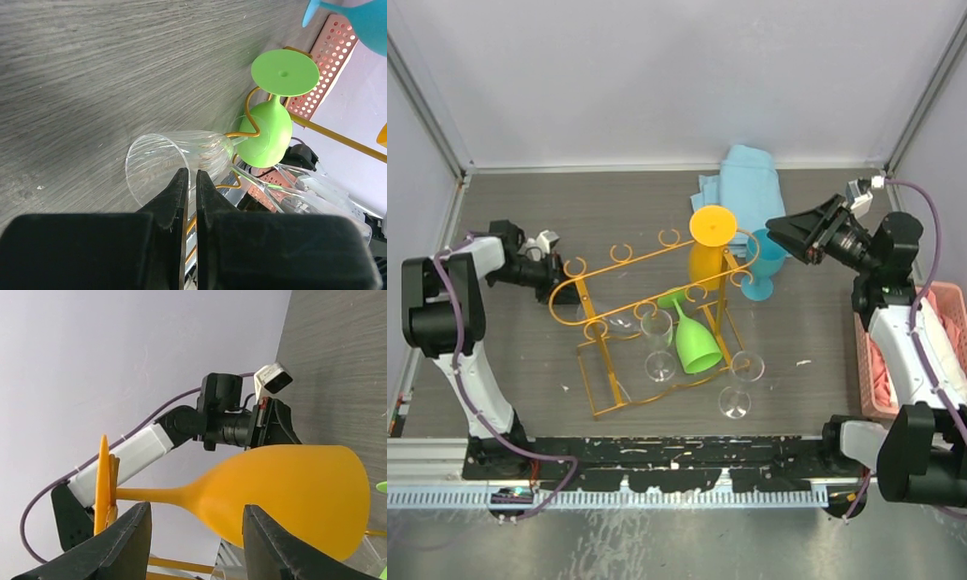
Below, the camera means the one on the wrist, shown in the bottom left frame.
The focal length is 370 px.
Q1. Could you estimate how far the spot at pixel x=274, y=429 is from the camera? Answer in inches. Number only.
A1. 22.6

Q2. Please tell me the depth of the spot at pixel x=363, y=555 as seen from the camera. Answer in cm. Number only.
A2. 45.9

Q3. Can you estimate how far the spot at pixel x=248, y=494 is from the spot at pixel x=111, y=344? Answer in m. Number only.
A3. 0.721

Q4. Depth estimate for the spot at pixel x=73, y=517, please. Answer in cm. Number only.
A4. 57.5

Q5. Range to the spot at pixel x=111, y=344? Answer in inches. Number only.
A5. 34.1

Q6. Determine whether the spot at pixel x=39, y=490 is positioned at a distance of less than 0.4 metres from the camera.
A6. no

